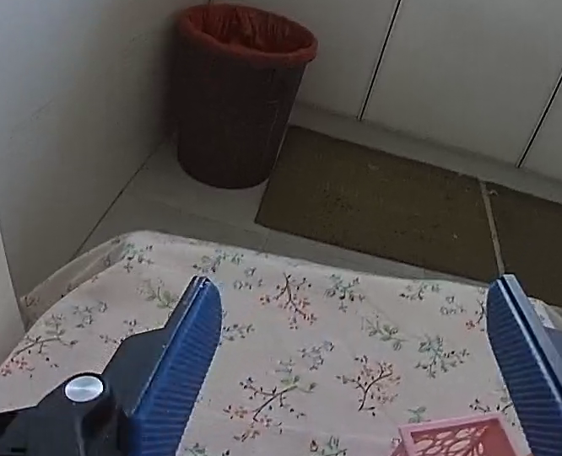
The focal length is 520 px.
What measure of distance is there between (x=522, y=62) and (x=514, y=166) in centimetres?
27.6

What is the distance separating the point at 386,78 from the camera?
1.10 meters

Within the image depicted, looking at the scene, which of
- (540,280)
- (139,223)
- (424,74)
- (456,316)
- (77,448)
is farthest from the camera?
(424,74)

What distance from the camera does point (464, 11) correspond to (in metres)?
0.96

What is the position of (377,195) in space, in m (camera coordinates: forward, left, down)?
(1.106, -0.207, -0.068)

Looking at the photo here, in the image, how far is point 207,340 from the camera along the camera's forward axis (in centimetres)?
11.3

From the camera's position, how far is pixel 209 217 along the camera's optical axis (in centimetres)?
95.5

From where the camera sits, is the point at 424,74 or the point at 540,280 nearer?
the point at 540,280

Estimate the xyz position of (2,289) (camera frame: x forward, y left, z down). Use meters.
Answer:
(0.387, 0.232, 0.057)

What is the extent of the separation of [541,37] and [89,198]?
0.94 metres

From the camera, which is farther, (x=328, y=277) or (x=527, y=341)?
(x=328, y=277)

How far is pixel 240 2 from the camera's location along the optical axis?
1.05 metres

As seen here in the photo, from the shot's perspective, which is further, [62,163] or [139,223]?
[139,223]

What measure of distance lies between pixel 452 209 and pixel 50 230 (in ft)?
2.73

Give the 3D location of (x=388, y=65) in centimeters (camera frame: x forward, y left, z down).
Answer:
(107.4, -23.0, -35.3)

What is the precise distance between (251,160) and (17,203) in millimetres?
513

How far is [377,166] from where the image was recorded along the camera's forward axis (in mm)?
1189

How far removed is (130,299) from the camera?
1.491ft

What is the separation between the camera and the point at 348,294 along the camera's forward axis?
49.5cm

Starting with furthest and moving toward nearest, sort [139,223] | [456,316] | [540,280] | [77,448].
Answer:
1. [540,280]
2. [139,223]
3. [456,316]
4. [77,448]

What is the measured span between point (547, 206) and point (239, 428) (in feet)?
3.63

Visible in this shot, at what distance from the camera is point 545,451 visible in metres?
0.08

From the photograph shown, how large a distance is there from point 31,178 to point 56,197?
0.09m
